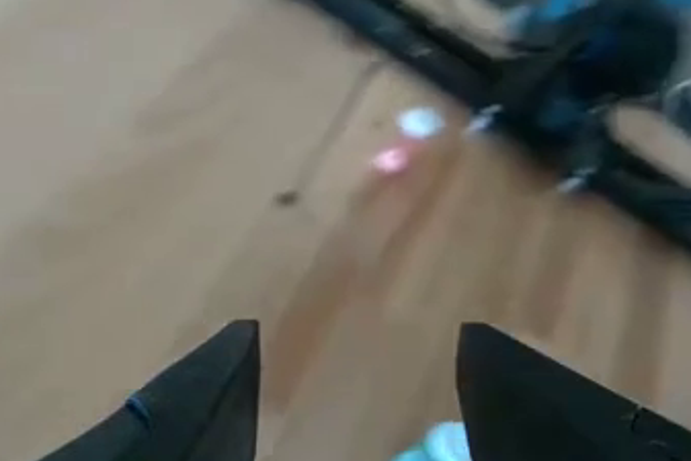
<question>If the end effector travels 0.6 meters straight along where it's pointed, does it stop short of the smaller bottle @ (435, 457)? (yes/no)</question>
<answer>no</answer>
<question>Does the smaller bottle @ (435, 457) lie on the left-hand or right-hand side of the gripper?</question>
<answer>right</answer>
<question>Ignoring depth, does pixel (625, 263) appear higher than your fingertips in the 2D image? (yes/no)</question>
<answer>yes</answer>
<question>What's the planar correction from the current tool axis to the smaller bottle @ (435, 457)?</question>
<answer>0.062 meters right, 0.196 meters down</answer>
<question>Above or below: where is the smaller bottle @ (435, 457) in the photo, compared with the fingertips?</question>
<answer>below</answer>
